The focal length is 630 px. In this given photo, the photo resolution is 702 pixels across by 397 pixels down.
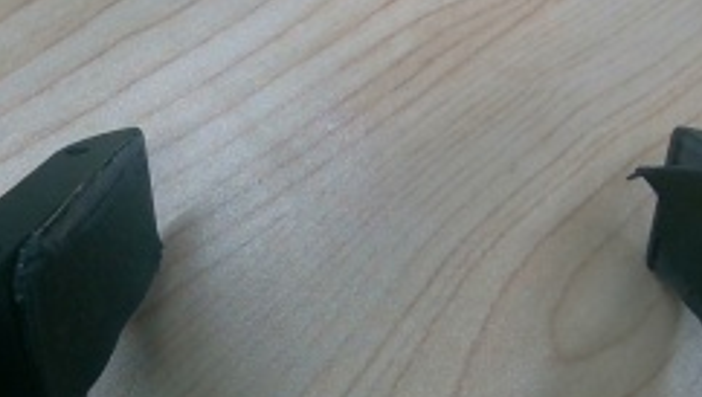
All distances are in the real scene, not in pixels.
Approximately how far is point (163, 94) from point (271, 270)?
0.04m

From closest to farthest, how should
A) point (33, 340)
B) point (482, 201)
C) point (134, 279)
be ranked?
point (33, 340) < point (134, 279) < point (482, 201)

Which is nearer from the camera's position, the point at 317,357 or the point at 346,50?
the point at 317,357

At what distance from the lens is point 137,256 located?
0.09 meters

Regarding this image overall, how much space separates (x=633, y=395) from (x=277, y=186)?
0.218 ft

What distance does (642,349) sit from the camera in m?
0.10

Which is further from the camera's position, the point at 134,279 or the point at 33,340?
the point at 134,279

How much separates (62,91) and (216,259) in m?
0.04

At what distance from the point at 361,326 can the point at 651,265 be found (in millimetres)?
49

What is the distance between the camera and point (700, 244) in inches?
3.39

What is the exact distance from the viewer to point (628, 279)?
4.08 inches

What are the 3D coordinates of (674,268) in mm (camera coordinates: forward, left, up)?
(96, -50, -11)

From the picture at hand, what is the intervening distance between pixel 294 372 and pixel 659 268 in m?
0.06

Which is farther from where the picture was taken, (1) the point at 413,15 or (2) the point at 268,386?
(1) the point at 413,15

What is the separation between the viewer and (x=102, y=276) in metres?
0.08

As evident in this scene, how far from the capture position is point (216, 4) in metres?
0.12

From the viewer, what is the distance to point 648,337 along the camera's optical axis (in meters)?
0.10

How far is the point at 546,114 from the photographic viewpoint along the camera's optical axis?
11.5 centimetres

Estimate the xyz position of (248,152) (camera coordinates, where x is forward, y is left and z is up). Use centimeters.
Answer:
(11.2, 1.8, 0.8)

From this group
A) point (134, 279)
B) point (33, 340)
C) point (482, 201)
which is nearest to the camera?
point (33, 340)

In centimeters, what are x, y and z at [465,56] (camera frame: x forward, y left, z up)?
(12.0, -2.2, 2.7)

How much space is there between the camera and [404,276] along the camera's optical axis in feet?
0.34
